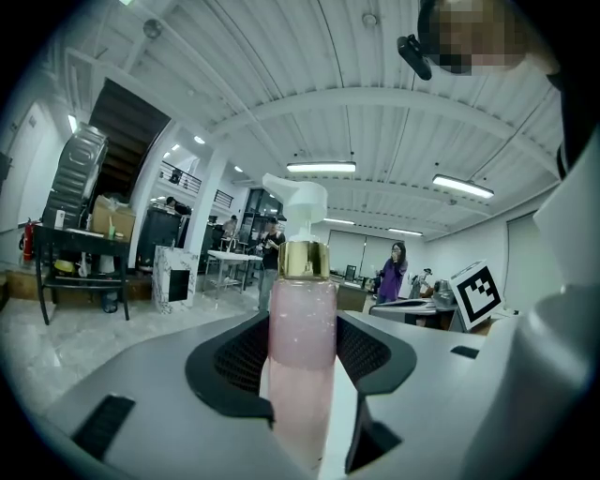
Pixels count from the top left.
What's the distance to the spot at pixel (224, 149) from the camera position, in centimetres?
211.5 cm, roughly.
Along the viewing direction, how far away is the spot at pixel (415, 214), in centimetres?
Around 348.5 cm.
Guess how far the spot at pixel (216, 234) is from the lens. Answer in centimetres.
The spot at pixel (216, 234) sits about 355.5 cm away.
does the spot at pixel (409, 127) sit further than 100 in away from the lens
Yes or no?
no
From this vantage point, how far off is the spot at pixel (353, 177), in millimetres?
About 2757 mm.
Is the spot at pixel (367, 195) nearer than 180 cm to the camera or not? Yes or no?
no
